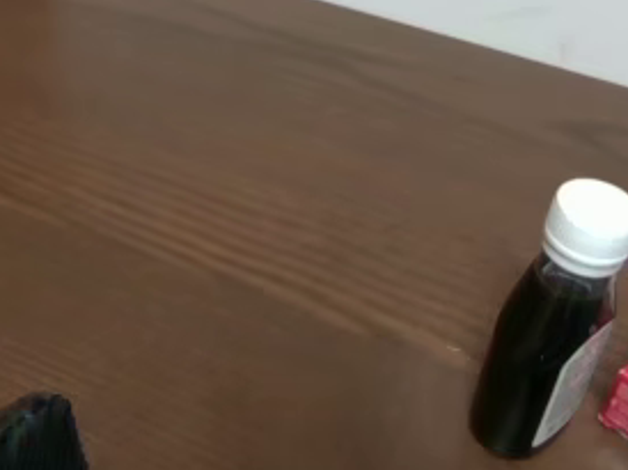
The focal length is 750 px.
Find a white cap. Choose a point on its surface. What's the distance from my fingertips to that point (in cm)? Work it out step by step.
Where the fingertips would meet: at (406, 428), depth ≈ 9.5 cm
White cap: at (590, 230), depth ≈ 23.9 cm
Forward = object depth − fingertip depth = 23.9 − 9.5 = 14.4 cm
Right of the fingertips ≈ 5.7 cm
Down from the fingertips ≈ -1.3 cm
Distance = √(forward² + right² + down²) = √(14.4² + 5.7² + (-1.3)²) = 15.5 cm
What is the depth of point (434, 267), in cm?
38.1
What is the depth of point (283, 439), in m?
0.283
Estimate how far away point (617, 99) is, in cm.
58.3
